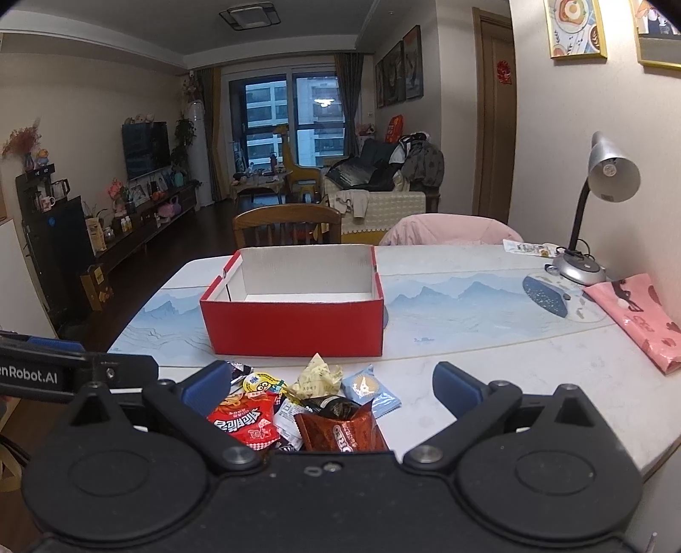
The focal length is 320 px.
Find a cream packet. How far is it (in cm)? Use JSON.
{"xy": [319, 377], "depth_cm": 40.2}
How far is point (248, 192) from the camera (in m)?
3.645
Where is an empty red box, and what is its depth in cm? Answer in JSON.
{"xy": [294, 326], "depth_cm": 46.8}
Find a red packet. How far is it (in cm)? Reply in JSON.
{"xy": [245, 423], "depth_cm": 32.8}
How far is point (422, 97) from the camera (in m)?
2.335
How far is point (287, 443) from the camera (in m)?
0.331
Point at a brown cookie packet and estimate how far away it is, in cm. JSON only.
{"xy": [341, 432], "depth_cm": 31.5}
